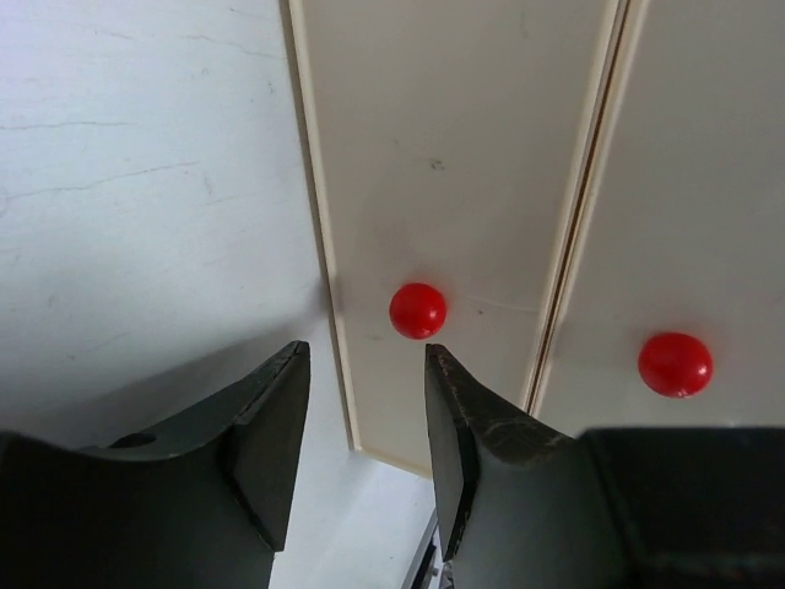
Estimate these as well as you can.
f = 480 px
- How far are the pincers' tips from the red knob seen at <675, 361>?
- Approximately 8.8 centimetres.
